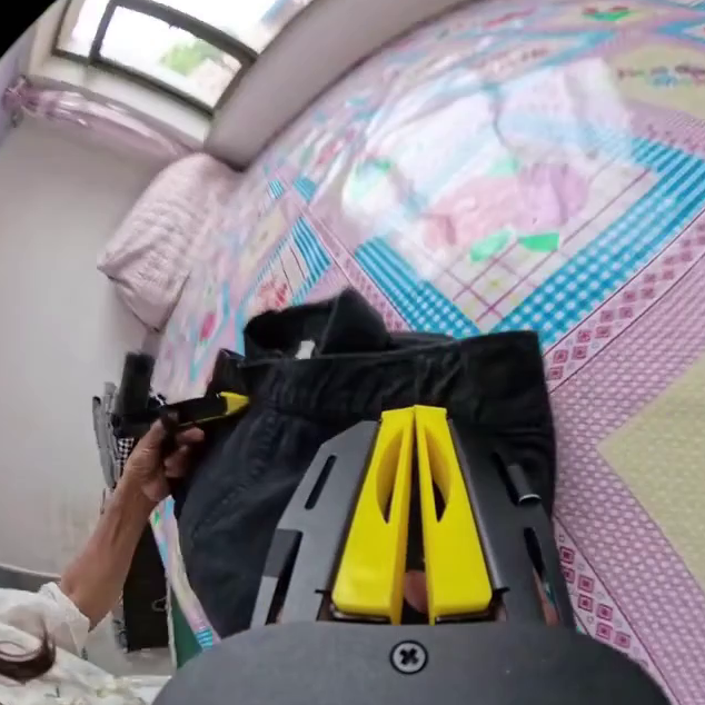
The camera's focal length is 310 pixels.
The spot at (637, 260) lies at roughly 6.7 inches from the camera.
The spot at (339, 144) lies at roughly 30.2 inches from the camera.
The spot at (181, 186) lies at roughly 75.2 inches from the camera.
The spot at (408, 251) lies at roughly 14.8 inches from the camera.
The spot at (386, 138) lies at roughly 22.7 inches from the camera.
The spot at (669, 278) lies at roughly 5.8 inches from the camera.
